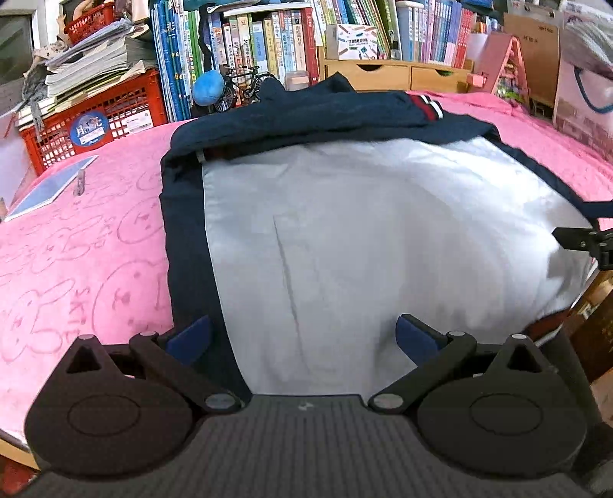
> What is the distance between the camera and the spot at (468, 218) (cm)? Number only.
18.9
> So how far away from us is the spot at (191, 177) in this picture (cm)? Number only.
27.2
> Of the spot at (276, 358) and the spot at (211, 176), which one is farther from the camera?
spot at (211, 176)
> Which is more close to camera, the spot at (157, 223) or the spot at (408, 267)?
spot at (408, 267)
